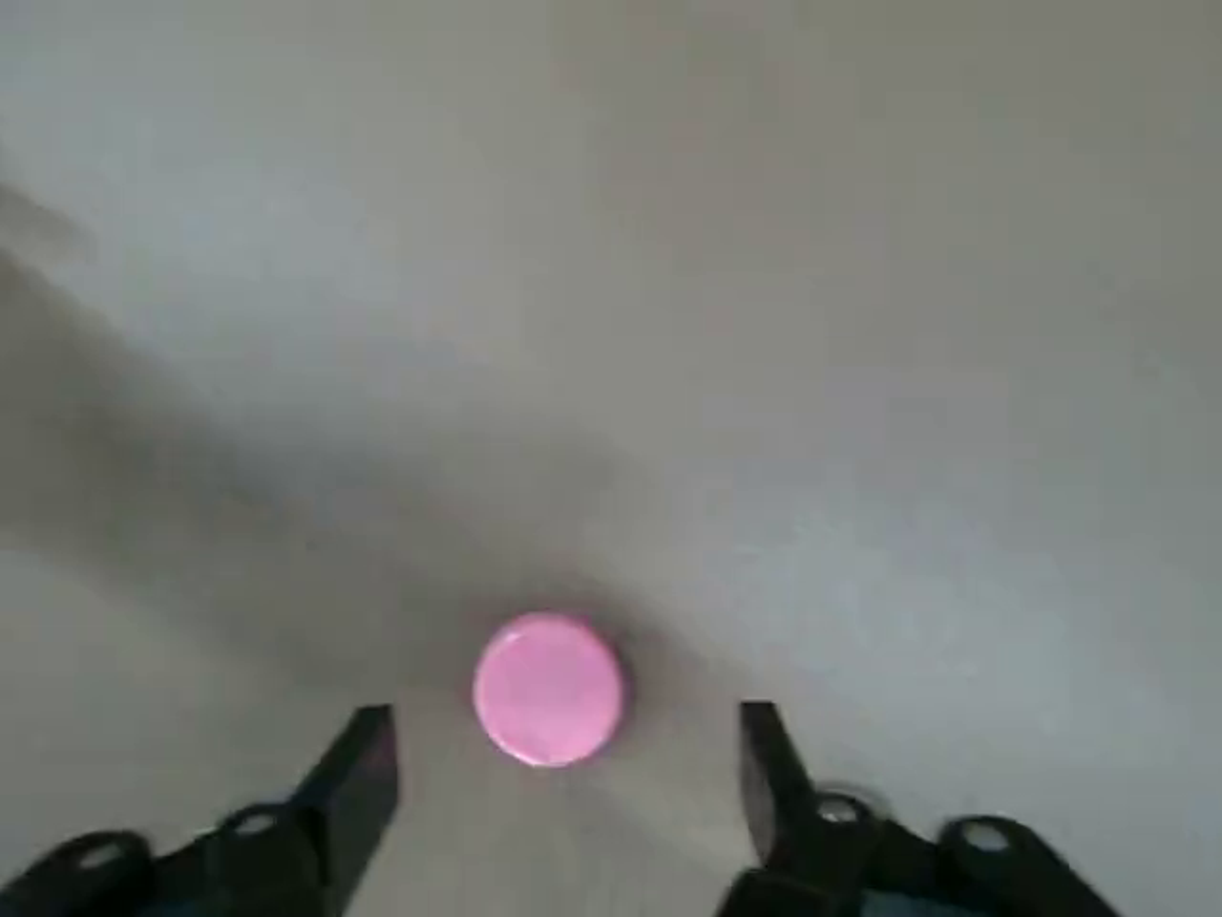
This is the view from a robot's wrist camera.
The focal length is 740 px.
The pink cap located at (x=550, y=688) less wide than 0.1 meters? yes
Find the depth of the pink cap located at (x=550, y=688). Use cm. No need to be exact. About 21 centimeters.
